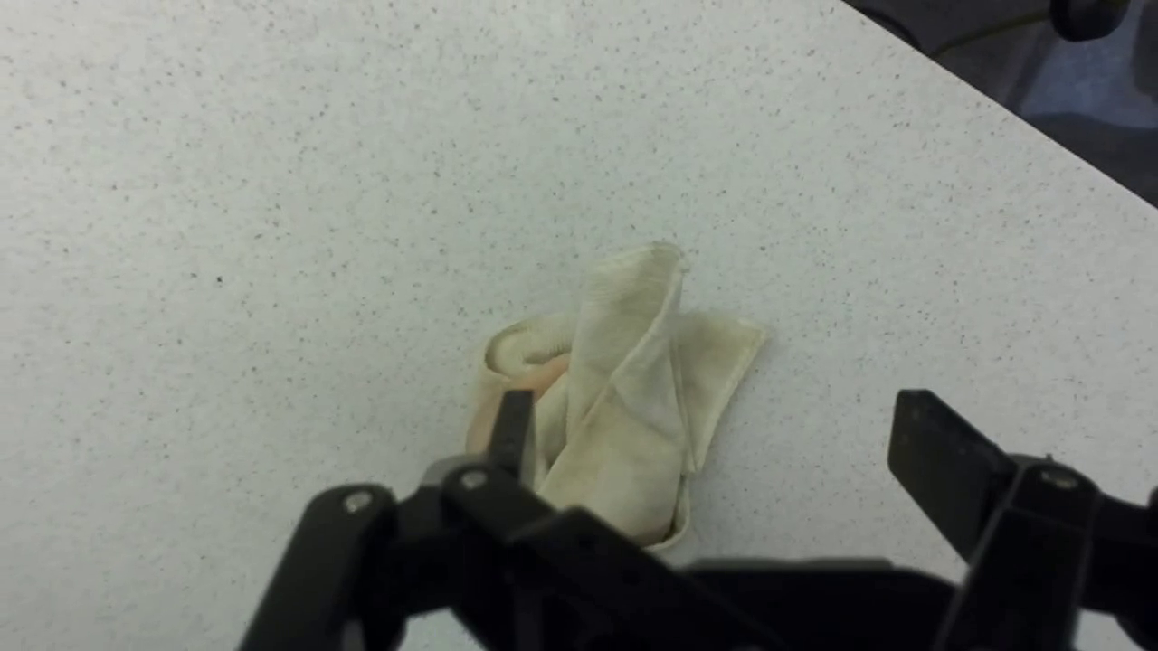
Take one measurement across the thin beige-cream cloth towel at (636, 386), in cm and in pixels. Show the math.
Real size: about 12.3 cm
Edge pixels: (501, 331), (718, 420)
Apparent size = sqrt((718 - 501)^2 + (420 - 331)^2) = 235 px
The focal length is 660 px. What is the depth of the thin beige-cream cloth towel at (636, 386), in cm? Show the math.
Depth = focal length * real size / apparent size = 660 * 12.3 / 235 = 34.5 cm
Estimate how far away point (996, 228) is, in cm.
33.3
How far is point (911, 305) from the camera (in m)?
0.342
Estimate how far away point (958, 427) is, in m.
0.134
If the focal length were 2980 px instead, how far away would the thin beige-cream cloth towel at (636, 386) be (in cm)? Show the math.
Depth = focal length * real size / apparent size = 2980 * 12.3 / 235 = 156.0 cm
